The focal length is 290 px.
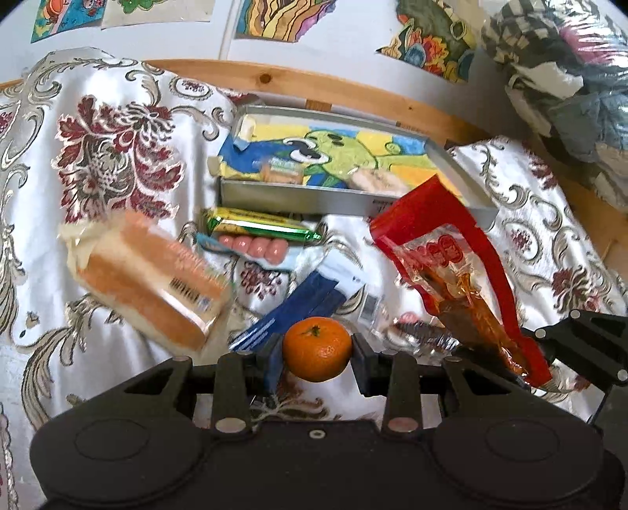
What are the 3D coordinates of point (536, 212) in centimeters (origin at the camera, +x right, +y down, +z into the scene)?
(33.4, -8.9, 35.0)

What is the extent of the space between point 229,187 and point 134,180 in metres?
0.095

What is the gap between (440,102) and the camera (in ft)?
1.815

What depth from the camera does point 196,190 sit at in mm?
258

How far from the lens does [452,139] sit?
1.782 feet

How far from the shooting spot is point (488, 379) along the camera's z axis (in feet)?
0.247

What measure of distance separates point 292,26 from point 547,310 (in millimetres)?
637

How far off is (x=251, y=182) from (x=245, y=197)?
16 mm

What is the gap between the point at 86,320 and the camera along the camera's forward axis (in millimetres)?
150

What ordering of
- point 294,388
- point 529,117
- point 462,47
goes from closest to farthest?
point 294,388, point 529,117, point 462,47

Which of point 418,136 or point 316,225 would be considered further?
point 418,136

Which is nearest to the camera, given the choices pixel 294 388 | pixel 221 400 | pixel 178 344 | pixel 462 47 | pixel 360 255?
pixel 221 400

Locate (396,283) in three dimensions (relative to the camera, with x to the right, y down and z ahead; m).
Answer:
(0.077, 0.013, 0.281)

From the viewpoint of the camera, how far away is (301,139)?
1.405 ft

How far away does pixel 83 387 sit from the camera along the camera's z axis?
126mm

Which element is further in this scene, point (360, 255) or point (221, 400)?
point (360, 255)

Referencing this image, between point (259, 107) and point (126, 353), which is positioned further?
point (259, 107)

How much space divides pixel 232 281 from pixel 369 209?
165mm

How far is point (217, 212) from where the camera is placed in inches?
9.77

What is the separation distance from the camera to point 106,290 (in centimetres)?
14.5

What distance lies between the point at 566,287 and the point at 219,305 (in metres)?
0.386

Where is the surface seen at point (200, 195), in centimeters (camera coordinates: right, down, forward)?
(-11.4, -7.3, 26.3)

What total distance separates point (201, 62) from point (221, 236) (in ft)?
1.265
